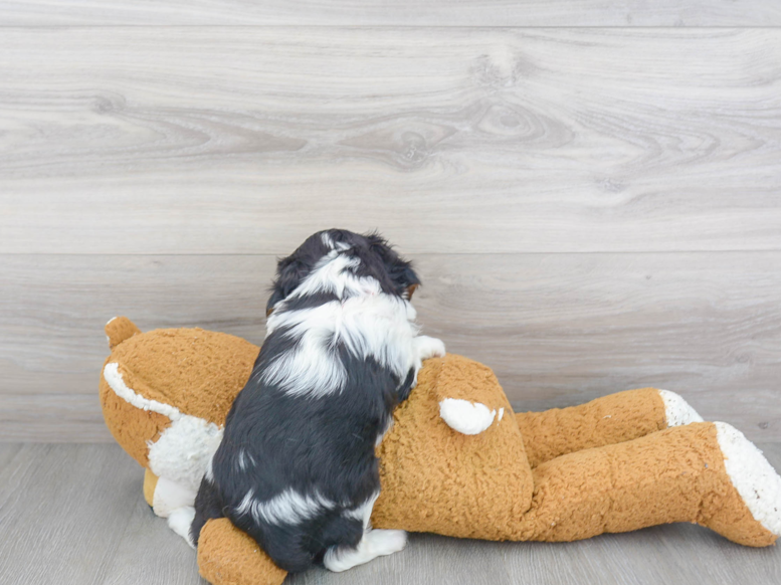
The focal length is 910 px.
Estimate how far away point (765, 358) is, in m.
0.904
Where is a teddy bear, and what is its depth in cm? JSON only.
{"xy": [446, 453], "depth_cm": 73.0}
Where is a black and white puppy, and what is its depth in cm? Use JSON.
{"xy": [320, 407], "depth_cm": 67.5}
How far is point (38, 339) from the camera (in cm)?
91.2
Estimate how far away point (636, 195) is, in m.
0.860
